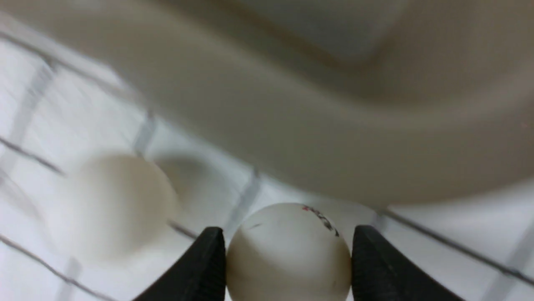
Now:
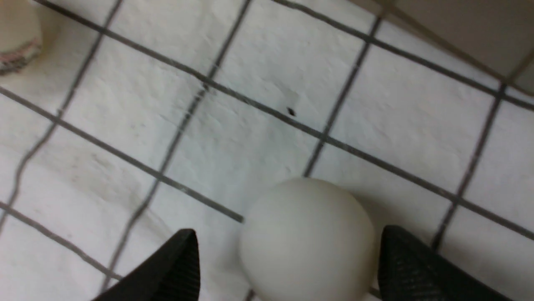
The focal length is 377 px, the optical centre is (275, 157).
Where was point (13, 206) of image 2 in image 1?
out of view
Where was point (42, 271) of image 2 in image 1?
out of view
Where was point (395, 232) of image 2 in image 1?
on the gripper
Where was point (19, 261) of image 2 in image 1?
out of view
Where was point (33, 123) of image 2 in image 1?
out of view
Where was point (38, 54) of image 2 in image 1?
out of view
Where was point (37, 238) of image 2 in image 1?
out of view
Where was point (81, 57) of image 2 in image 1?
out of view
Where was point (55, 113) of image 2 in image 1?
out of view
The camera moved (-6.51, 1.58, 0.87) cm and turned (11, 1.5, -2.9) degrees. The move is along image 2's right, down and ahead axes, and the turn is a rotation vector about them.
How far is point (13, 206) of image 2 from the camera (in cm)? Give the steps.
Match in image 1: out of view, so can't triangulate
Depth ≈ 14.4 cm
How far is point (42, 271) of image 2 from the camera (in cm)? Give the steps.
Match in image 1: out of view, so can't triangulate
Depth ≈ 14.0 cm
